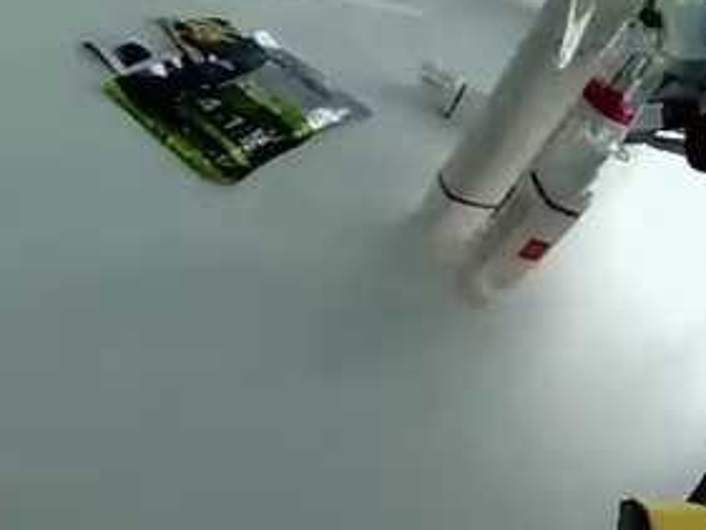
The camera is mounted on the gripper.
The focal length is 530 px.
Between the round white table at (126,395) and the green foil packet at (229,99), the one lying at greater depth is the green foil packet.
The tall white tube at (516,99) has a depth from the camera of 25.7 cm.
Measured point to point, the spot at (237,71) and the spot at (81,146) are 14.1 cm apart.
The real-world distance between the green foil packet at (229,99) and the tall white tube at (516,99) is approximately 18.4 cm.
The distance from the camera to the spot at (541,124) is 26.6 cm.
